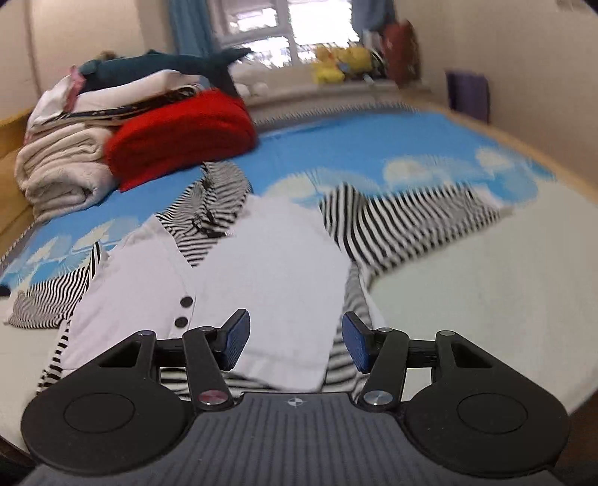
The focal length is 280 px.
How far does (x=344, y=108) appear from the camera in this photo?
124.3 centimetres

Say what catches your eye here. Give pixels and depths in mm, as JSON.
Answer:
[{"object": "dark plush toy", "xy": [165, 65], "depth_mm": 862}]

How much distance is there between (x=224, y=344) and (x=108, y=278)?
51.4 cm

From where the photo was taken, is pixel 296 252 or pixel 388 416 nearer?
pixel 388 416

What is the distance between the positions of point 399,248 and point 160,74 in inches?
39.81

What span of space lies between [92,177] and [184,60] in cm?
58.9

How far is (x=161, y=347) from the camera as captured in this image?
0.079 m

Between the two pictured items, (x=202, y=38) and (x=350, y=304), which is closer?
(x=350, y=304)

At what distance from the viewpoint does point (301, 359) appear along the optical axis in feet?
0.954

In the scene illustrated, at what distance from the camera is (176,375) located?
250 millimetres

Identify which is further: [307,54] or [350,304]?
[307,54]

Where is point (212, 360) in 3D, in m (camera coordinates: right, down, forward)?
(-0.023, 0.031, 0.072)

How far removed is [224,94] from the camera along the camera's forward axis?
97.0cm

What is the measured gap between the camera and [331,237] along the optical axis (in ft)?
1.500

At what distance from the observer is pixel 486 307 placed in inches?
11.46

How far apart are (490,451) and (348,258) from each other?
0.379 meters

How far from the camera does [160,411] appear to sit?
0.048m

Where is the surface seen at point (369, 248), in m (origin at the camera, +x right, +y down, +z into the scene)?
(0.113, -0.003, 0.417)
